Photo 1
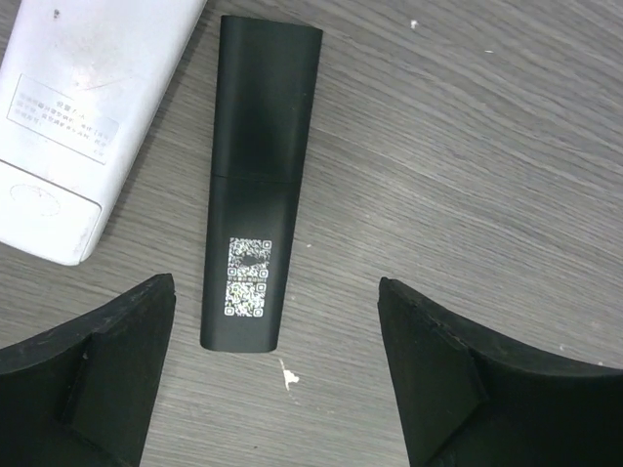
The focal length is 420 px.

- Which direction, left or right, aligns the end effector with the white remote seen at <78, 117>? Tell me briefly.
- Left, that's it.
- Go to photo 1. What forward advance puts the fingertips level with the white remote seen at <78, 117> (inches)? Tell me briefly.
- 2.2 in along the approach axis.
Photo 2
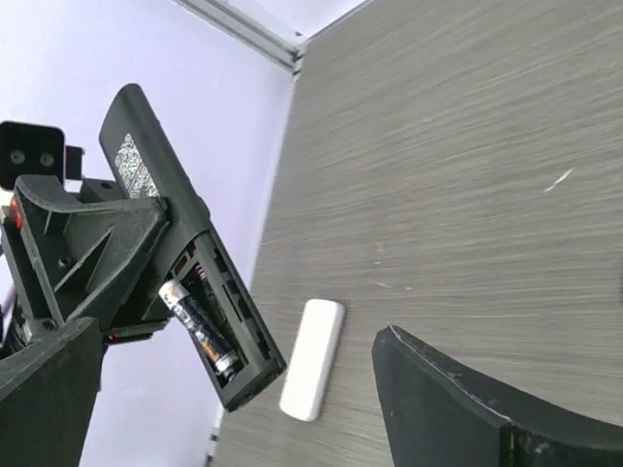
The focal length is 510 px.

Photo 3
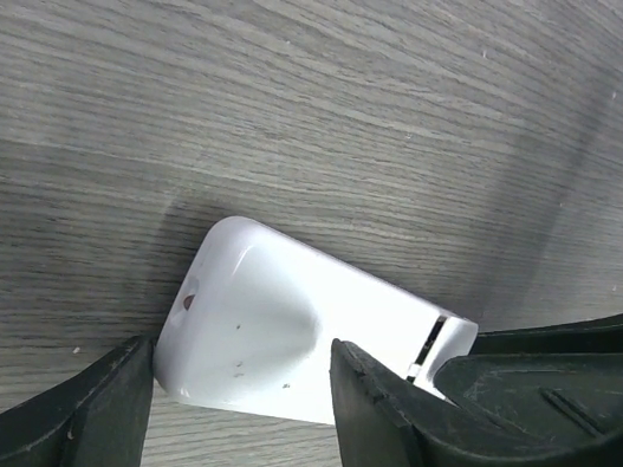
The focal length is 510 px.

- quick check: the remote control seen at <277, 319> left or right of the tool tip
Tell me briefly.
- My answer: right.
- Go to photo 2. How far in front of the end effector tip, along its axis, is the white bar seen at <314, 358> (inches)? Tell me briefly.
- Looks like 8.4 in.
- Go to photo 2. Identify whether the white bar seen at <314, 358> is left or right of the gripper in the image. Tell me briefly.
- Easy: right.
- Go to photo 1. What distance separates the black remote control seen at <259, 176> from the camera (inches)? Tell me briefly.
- Around 7.0 in.
